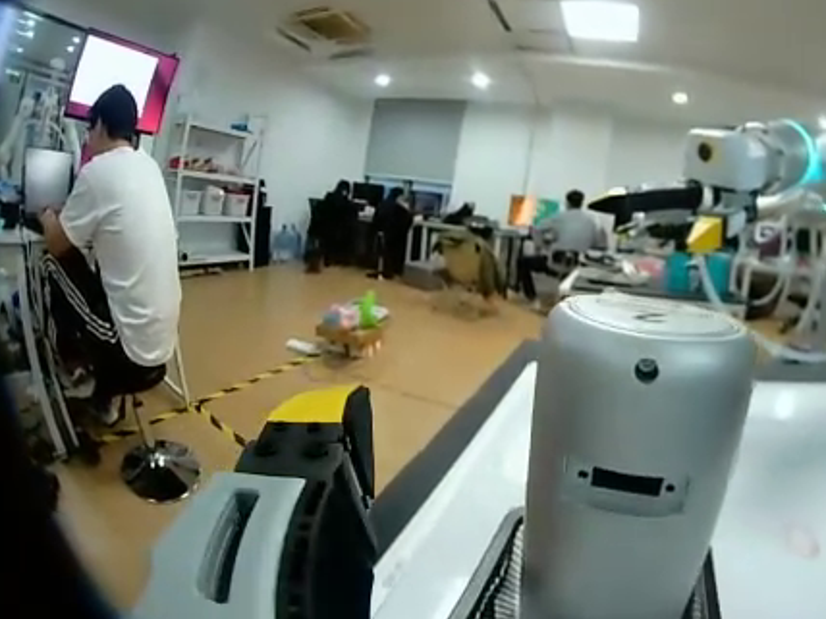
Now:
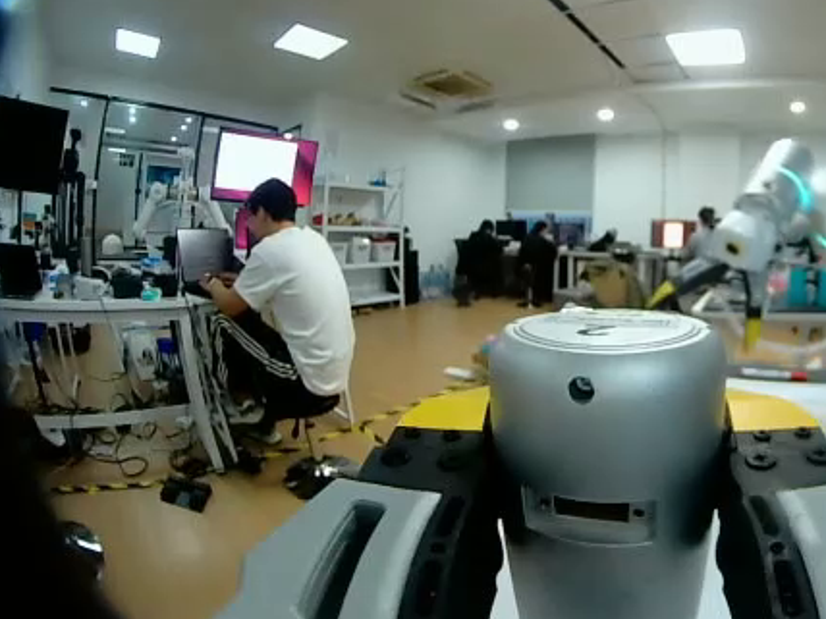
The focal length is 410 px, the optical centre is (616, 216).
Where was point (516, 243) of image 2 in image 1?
[371, 209]
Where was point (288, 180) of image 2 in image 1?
[138, 95]
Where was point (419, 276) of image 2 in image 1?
[271, 236]
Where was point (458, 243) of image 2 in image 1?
[312, 203]
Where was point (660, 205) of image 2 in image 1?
[523, 182]
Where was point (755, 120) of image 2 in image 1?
[633, 106]
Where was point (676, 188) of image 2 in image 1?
[541, 166]
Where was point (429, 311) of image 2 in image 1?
[277, 275]
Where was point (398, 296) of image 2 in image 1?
[248, 256]
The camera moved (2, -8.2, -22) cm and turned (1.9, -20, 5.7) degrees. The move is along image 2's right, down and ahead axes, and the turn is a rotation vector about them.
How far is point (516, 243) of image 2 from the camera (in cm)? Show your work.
Same point in image 1: (371, 209)
Lens distortion: too large to triangulate
Depth ≈ 561.8 cm
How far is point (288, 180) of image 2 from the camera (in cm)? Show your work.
Same point in image 1: (138, 95)
Lens distortion: too large to triangulate
Depth ≈ 159.4 cm
